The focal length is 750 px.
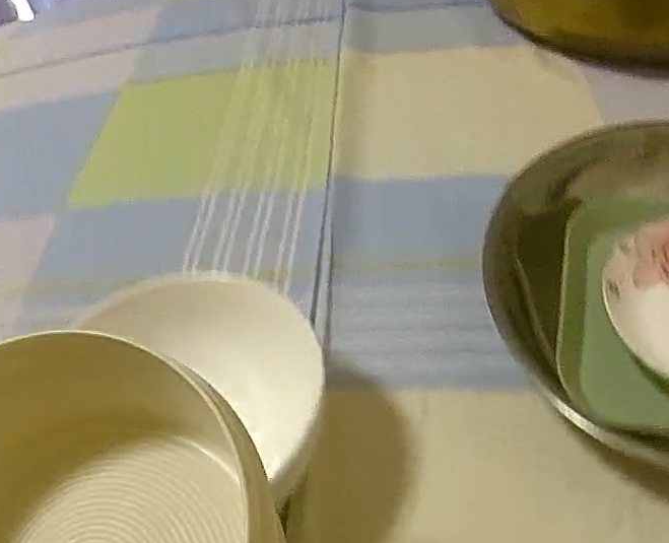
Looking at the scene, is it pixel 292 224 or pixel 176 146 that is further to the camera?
pixel 176 146

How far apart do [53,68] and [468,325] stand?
18.72 inches

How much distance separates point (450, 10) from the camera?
574mm

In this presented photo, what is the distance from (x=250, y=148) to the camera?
490mm

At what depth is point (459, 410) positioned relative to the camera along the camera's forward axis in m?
0.324

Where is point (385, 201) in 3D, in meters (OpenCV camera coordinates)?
(0.029, -0.040, 0.429)

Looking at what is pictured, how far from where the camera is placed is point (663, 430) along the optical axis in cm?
28.2

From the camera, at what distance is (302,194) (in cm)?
44.7

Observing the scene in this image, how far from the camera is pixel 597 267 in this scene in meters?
0.360

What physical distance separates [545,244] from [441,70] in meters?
0.203

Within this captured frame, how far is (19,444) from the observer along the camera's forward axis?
0.593ft

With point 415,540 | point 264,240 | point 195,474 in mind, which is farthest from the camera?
point 264,240

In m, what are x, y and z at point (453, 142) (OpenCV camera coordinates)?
(0.073, -0.080, 0.456)

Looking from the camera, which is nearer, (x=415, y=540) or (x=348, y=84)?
(x=415, y=540)

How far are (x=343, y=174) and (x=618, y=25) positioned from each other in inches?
8.25

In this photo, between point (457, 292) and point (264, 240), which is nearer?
point (457, 292)

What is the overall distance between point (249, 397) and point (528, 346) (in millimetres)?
118

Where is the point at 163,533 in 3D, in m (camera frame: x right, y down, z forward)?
(-0.041, 0.062, 0.171)

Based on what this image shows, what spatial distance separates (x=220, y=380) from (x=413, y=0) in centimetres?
40.2

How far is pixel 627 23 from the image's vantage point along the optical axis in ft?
1.481

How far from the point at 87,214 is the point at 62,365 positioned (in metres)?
0.321

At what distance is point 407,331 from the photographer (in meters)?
0.360

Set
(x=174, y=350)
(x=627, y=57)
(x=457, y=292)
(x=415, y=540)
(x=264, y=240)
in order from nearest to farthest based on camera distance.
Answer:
(x=415, y=540)
(x=174, y=350)
(x=457, y=292)
(x=264, y=240)
(x=627, y=57)
